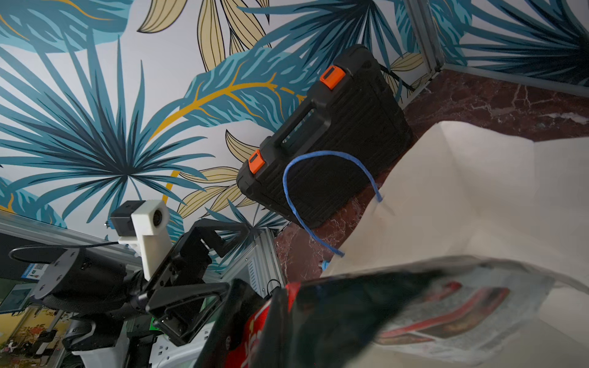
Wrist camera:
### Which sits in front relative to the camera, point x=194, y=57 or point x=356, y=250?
point x=356, y=250

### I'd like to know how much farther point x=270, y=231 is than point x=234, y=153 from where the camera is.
about 0.196 m

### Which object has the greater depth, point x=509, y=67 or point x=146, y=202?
point x=509, y=67

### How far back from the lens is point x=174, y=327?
about 0.220 m

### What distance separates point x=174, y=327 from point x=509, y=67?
about 0.755 m

